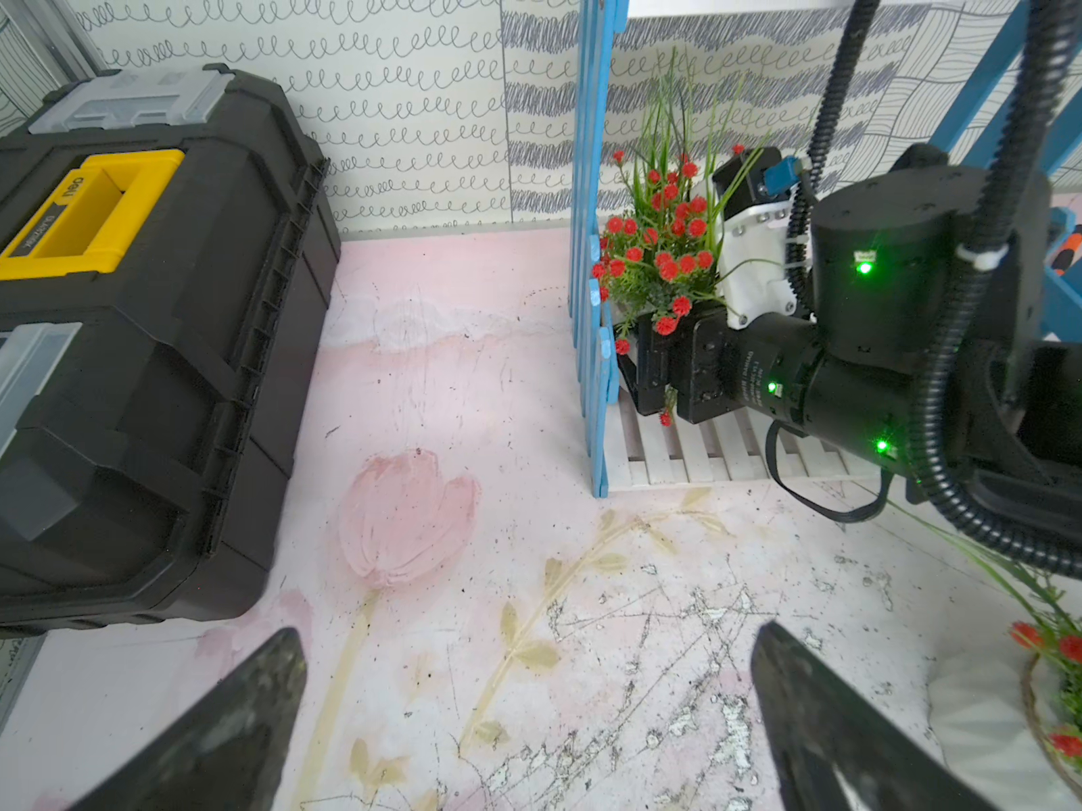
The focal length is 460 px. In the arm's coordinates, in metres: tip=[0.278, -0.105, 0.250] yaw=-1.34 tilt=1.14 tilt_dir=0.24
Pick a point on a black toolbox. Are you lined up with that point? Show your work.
Black toolbox: pixel (115, 522)
Going straight down, the gripper lands at: (537, 735)
Offset right in the image ~ -0.194 m
Offset up in the image ~ 0.067 m
Image right, in the arm's axes = (cos(yaw), sin(yaw)) = (cos(-1.34), sin(-1.34)) = (0.229, -0.973)
Image up, in the arm's axes = (-sin(yaw), cos(yaw)) = (0.973, 0.229)
Move = offset right * image right + offset up * image up = -0.194 * (0.229, -0.973) + 0.067 * (0.973, 0.229) = (0.021, 0.204) m
Goal = tip + move = (0.278, -0.105) + (0.021, 0.204) = (0.299, 0.099) m
Distance to move = sqrt(0.021**2 + 0.204**2) = 0.205 m
Lined up (within 0.02 m)? 0.205 >= 0.02, so no
